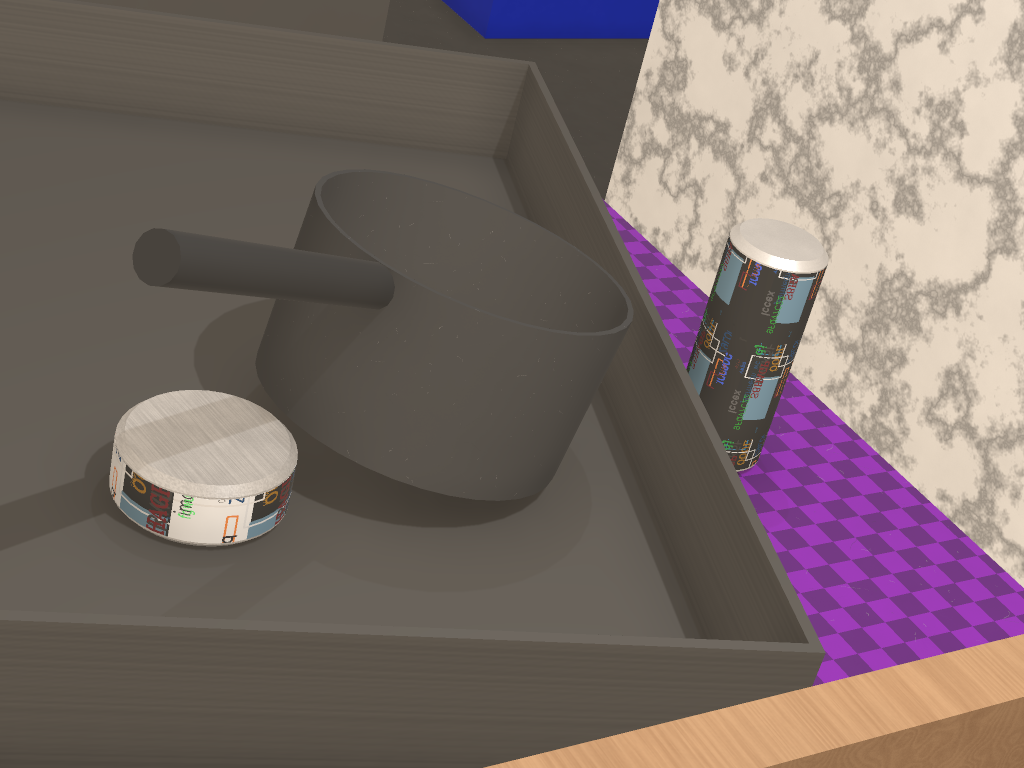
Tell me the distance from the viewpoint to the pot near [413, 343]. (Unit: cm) about 81.8 cm
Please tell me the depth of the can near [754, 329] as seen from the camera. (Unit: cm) about 92.4 cm
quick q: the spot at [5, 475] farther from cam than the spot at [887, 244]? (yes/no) no
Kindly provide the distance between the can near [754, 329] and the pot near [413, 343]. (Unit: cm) about 20.1 cm
